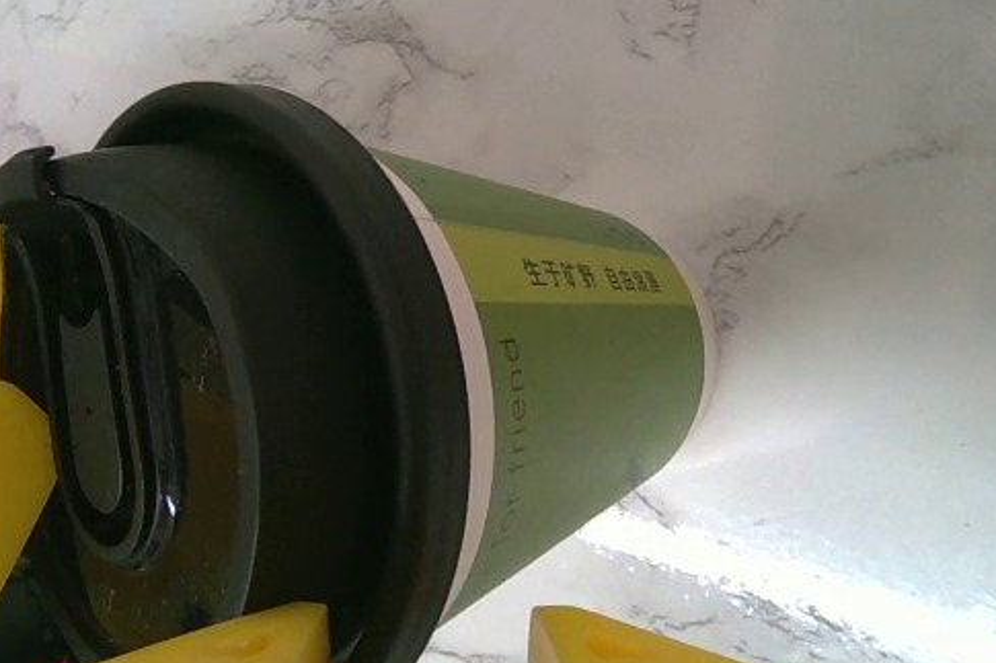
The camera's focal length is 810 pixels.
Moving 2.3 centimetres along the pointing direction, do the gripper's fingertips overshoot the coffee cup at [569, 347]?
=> Nope
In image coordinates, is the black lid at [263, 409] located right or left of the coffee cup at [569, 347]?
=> Left
